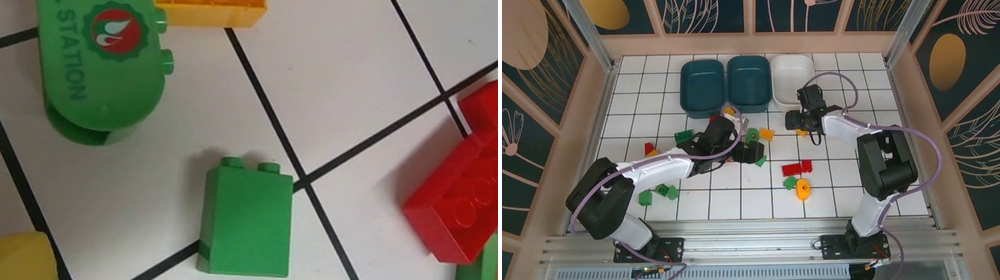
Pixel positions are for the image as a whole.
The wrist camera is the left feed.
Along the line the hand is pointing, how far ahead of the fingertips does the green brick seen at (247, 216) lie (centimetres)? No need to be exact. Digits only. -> 7
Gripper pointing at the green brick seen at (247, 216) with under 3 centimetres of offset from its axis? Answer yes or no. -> no
